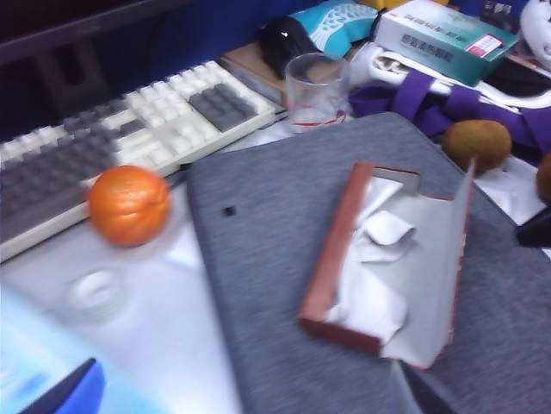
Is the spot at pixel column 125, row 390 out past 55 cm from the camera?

No.

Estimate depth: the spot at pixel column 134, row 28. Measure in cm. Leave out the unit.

50.7

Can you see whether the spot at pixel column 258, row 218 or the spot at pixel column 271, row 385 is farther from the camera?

spot at pixel column 258, row 218

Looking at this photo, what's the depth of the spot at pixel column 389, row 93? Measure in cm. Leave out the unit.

50.8

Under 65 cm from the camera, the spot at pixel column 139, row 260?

Yes.

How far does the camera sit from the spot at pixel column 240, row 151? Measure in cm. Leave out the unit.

44.1

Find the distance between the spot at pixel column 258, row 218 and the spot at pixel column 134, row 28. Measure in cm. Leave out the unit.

32.4

